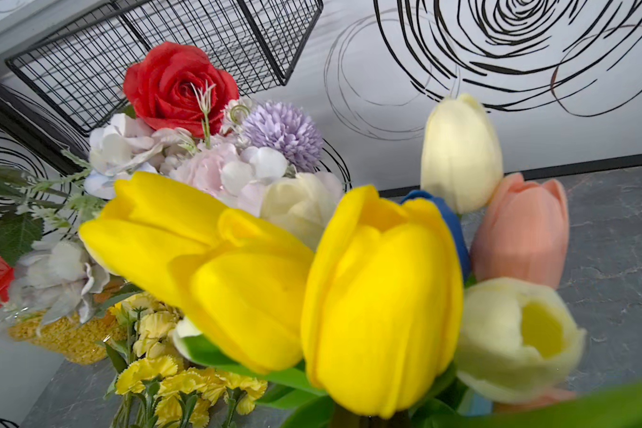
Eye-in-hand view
If this photo were flipped top-to-bottom, would the leaf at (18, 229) appear to the left or right of the bloom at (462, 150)?
Answer:
Left.
To drag a selection box from the center of the bloom to the center of the leaf in top-origin pixel coordinates, would the y displacement be negative or positive?
Answer:
Positive.
Which side of the bloom, right or left in the camera view, faces away from the leaf?
Answer:
Right.
If a level laser beam moves upward across the image from its bottom, which of the leaf or the bloom does it cross first?
Answer:
The leaf.
